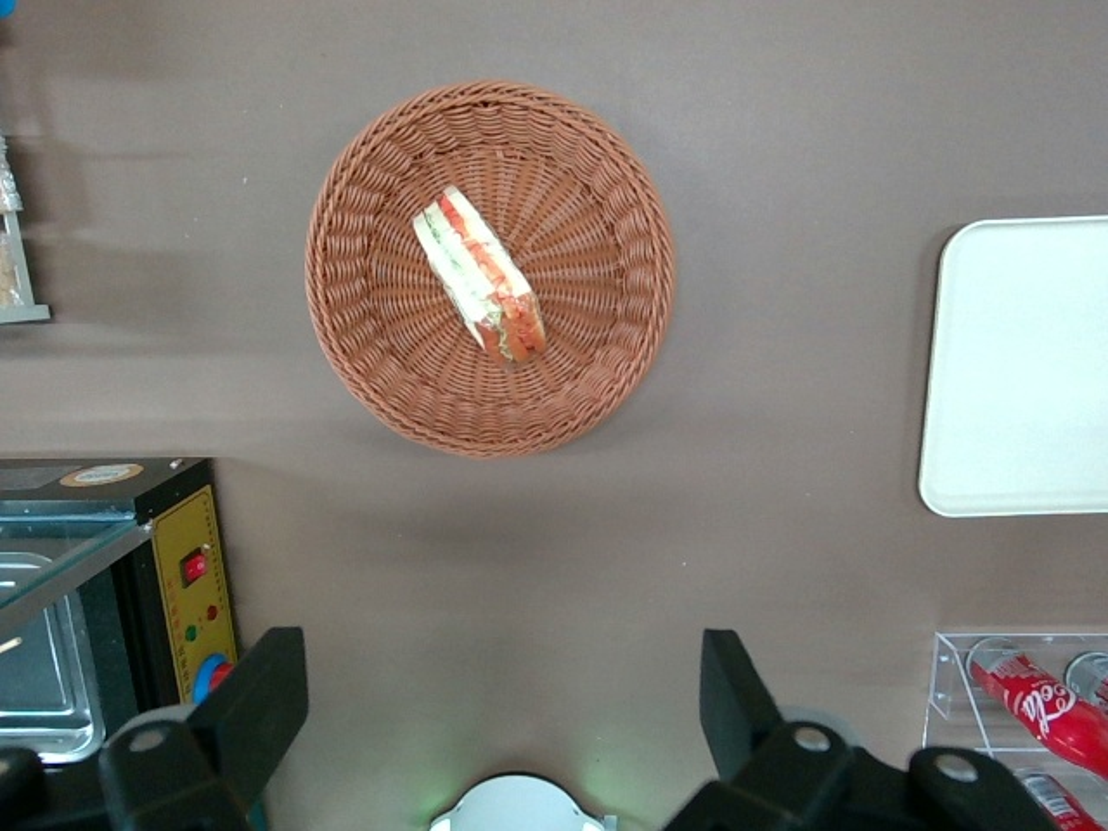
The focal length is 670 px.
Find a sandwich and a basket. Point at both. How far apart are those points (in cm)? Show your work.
Sandwich: at (482, 274), depth ≈ 48.2 cm
Basket: at (589, 225), depth ≈ 56.3 cm
Offset in the image plane ≈ 10.0 cm
Depth offset = 56.3 - 48.2 = 8.1 cm
Straight-line distance = √(offset in the image plane² + depth offset²) = √(10.0² + 8.1²) = 12.9 cm
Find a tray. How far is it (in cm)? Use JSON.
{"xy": [1022, 364], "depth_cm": 59.2}
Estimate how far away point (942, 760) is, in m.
0.097
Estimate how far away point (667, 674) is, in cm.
67.8
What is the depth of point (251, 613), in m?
0.672
